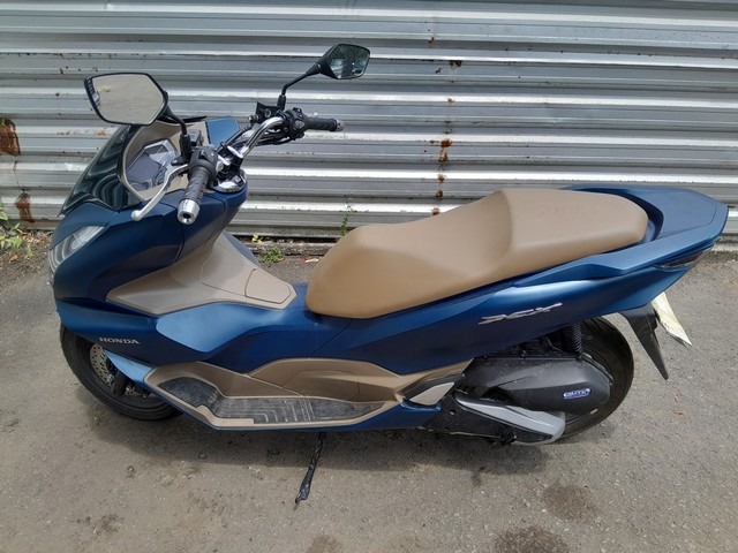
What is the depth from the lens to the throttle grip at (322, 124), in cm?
154.1
